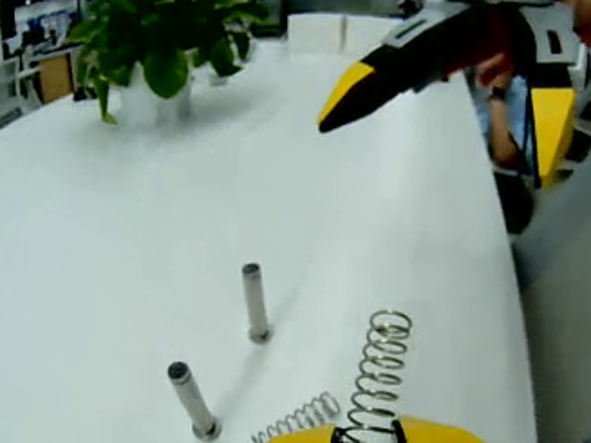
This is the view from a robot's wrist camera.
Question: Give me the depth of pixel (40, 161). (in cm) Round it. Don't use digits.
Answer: fifty-seven centimetres

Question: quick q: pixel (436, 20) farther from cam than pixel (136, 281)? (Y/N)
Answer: N

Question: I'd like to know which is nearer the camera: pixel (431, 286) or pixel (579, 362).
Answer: pixel (579, 362)

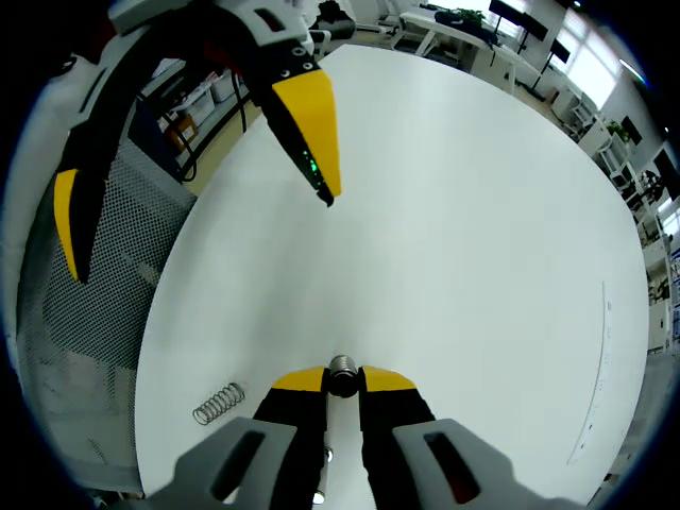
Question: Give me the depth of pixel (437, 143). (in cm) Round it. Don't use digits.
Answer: twenty-two centimetres

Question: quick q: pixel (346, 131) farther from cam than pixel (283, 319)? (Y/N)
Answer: Y

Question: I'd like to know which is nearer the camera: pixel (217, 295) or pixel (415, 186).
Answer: pixel (217, 295)

